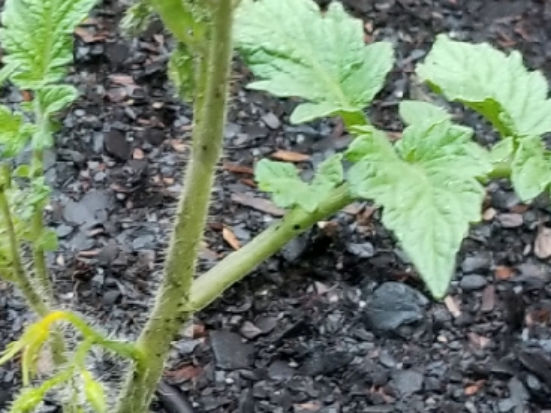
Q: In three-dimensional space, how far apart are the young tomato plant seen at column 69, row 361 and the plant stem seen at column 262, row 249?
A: 0.047 m
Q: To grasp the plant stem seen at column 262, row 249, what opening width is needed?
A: 0.005 m
